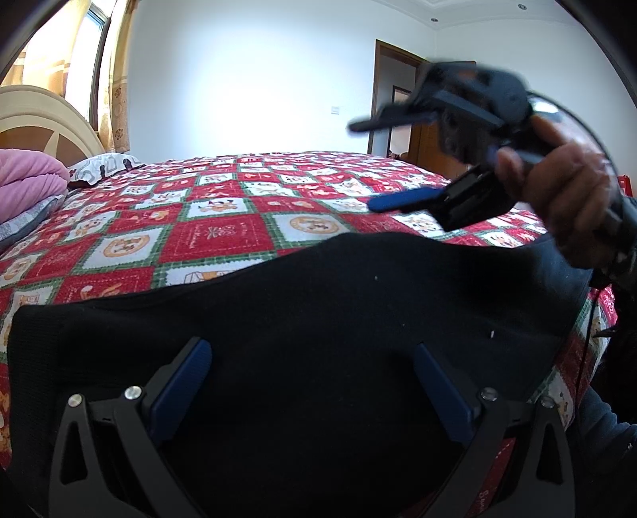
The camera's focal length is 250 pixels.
A string stretched from the spot at pixel column 229, row 96 to the spot at pixel column 458, row 333 would measure 2475 mm.
Of the pair the spot at pixel column 229, row 96 and the spot at pixel column 163, row 298, the one farther out is the spot at pixel column 229, row 96.
Taking the spot at pixel column 200, row 195 as the reference, the spot at pixel column 321, row 98 is farther away by 1661 mm.
In the comparison between the spot at pixel column 179, row 384 and the spot at pixel column 458, row 333, the closer to the camera is the spot at pixel column 179, row 384.
Measured in 3D, the distance from the spot at pixel column 200, row 195 to the spot at pixel column 394, row 407 is 411 mm.
The depth of the spot at pixel column 394, row 407 is 88 mm.
Going straight from the spot at pixel column 163, row 298 to the spot at pixel column 179, row 384 covers 73 mm.
